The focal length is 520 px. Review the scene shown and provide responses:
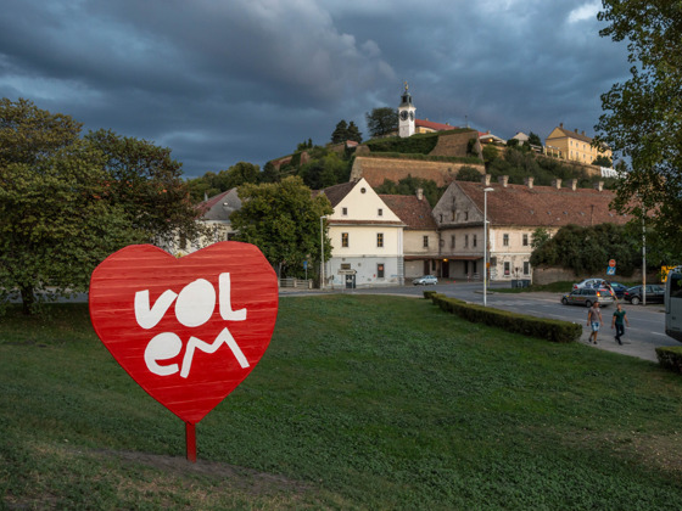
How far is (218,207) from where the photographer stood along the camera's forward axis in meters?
58.6

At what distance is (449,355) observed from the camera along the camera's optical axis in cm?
1895

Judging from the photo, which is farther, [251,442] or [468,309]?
[468,309]

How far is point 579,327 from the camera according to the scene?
20831mm

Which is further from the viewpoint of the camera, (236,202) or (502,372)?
(236,202)

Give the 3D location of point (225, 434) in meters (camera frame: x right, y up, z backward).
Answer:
(-2.00, -3.12, -9.09)

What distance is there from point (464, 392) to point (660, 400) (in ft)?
16.5

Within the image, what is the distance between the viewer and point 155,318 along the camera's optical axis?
6.51 meters

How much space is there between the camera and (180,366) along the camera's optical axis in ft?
22.0

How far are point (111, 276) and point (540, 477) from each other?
7202 millimetres

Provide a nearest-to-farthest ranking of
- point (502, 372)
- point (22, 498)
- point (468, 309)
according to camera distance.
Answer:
point (22, 498) → point (502, 372) → point (468, 309)

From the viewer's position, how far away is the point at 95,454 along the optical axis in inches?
259

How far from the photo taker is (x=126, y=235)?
1996cm

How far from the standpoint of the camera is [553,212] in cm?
6792

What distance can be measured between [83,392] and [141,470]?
6471 millimetres

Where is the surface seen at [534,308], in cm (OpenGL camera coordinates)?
(1330, -365, -3554)

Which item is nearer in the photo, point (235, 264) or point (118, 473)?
point (118, 473)

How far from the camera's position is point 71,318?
23370mm

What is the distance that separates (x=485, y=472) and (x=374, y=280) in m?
52.1

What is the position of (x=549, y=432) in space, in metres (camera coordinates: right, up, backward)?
(4.39, -3.73, -10.85)

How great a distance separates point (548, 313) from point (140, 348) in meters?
30.5

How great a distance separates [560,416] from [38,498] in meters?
10.7

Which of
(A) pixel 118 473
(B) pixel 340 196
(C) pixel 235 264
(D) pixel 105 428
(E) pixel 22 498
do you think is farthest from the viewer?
(B) pixel 340 196
